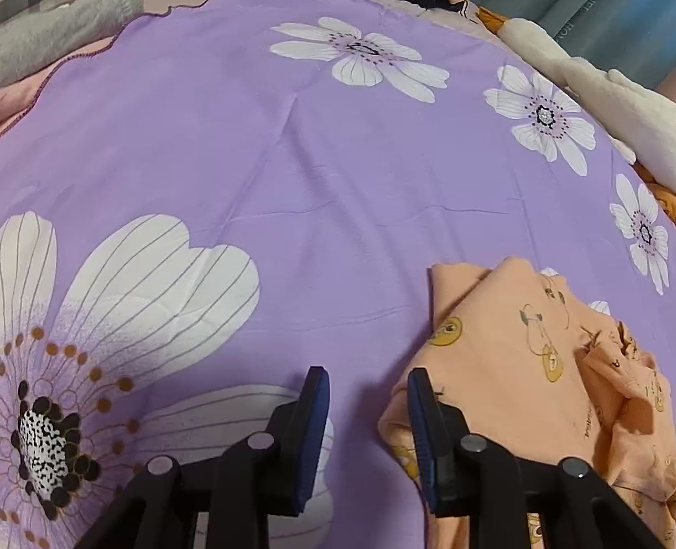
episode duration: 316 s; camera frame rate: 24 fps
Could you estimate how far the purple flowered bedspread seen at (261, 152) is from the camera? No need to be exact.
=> 207 millimeters, roughly.
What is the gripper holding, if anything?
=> The gripper is not holding anything between its open jaws.
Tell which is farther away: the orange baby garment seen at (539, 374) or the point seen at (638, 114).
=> That would be the point seen at (638, 114).
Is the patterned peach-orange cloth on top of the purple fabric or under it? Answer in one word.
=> On
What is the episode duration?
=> The episode duration is 316 s.
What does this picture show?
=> A black two-fingered gripper is above a purple floral bedspread with a crumpled peach-orange patterned garment lying on it.
